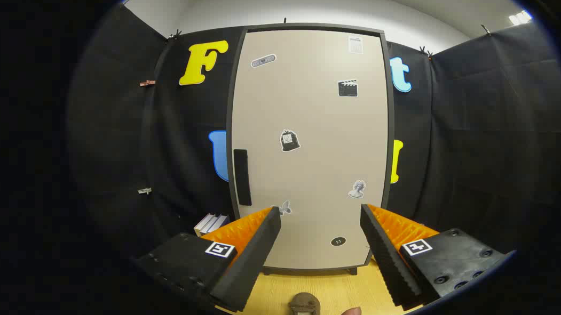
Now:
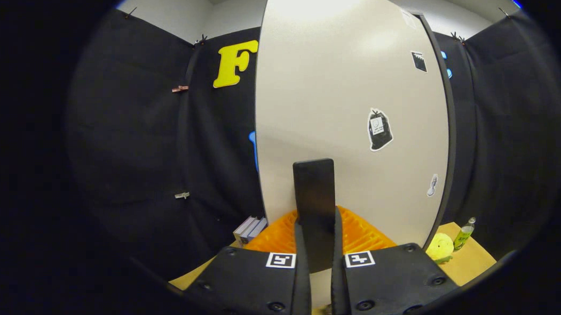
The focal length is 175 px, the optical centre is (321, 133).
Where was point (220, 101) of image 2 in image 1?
[183, 97]
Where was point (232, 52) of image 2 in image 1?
[202, 50]
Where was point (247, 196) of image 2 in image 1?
[206, 195]
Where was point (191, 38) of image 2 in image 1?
[166, 32]
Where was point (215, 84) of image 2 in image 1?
[181, 81]
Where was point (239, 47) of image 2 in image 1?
[209, 46]
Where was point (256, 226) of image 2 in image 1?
[215, 222]
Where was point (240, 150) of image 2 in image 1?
[199, 148]
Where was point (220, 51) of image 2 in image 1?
[191, 48]
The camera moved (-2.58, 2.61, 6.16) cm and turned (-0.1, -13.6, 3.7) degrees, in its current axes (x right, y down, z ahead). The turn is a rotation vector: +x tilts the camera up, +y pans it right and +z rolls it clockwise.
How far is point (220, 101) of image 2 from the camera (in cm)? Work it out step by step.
Match in image 1: (183, 97)
Lens distortion: too large to triangulate
Estimated depth ≈ 77.6 cm
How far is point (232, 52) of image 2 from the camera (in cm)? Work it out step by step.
Match in image 1: (202, 50)
Lens distortion: too large to triangulate
Estimated depth ≈ 77.6 cm
